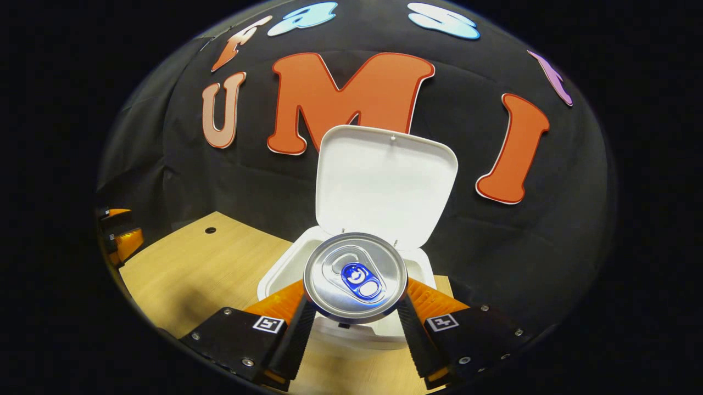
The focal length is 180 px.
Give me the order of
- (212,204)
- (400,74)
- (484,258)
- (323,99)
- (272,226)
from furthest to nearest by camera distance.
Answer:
1. (212,204)
2. (272,226)
3. (484,258)
4. (323,99)
5. (400,74)

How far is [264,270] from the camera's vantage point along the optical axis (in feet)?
1.495

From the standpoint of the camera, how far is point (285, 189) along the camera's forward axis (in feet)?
1.513

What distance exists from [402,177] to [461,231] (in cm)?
29.0

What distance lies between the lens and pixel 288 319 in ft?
0.250

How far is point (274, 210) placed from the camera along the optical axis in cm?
52.9

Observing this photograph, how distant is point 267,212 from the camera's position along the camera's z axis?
0.547 m

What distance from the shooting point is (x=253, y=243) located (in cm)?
55.8

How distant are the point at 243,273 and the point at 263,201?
10.65 inches

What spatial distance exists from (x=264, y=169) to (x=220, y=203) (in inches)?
16.16

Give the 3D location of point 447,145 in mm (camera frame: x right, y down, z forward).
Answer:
(181, -125, 287)

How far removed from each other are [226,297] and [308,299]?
432 mm

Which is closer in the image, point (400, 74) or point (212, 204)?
point (400, 74)

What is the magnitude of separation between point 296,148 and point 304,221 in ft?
0.806

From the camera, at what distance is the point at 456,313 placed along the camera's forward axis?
6.4cm

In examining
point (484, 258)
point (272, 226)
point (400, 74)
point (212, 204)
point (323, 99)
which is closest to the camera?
point (400, 74)

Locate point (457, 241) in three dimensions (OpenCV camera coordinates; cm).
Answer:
(27.5, 11.4, 40.0)

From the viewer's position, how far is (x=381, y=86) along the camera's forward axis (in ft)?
0.829

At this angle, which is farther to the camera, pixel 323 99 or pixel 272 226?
pixel 272 226

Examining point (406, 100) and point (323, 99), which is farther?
point (323, 99)

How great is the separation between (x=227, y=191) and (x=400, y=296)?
0.708 metres

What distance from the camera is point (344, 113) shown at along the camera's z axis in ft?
0.989

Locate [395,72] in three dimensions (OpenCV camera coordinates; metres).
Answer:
(0.077, -0.269, 0.228)
